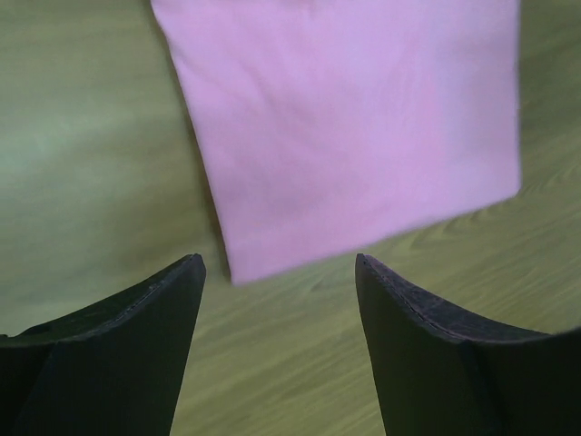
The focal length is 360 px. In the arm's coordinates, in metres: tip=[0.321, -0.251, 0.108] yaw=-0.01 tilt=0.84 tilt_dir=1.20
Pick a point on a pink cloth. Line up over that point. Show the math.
Pink cloth: at (356, 122)
Where the gripper would land: (234, 233)
Error right in the image ≈ 0.085 m
Error up in the image ≈ 0.073 m
Image right, in the arm's axes = (cos(yaw), sin(yaw)) = (cos(-0.01), sin(-0.01)) = (1.000, -0.010)
Image up, in the arm's axes = (-sin(yaw), cos(yaw)) = (0.010, 1.000)
Move = error right * image right + error up * image up = 0.085 * (1.000, -0.010) + 0.073 * (0.010, 1.000) = (0.086, 0.072) m
Target = tip + move = (0.321, -0.251) + (0.086, 0.072) = (0.407, -0.179) m
Length of the move = sqrt(0.086^2 + 0.072^2) = 0.112 m
Lined up before moving (within 0.02 m)? 0.112 >= 0.02, so no
